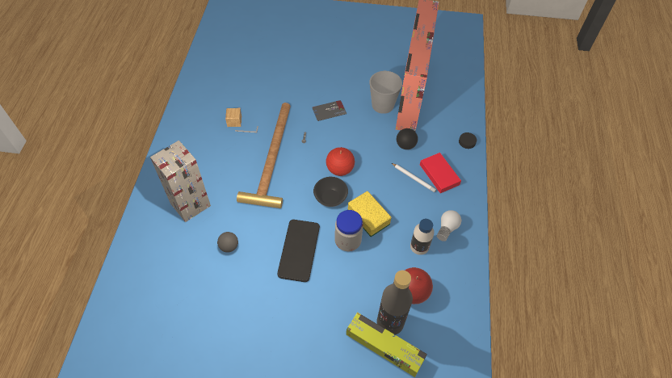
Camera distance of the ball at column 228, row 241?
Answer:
Its depth is about 126 centimeters.
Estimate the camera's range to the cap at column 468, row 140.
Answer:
About 148 centimeters from the camera.
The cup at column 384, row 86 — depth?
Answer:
154 centimeters.
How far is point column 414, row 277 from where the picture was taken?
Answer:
Depth: 119 centimeters.
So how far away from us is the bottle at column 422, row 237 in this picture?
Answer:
124 centimeters.
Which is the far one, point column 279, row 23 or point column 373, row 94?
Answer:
Point column 279, row 23 is further away.
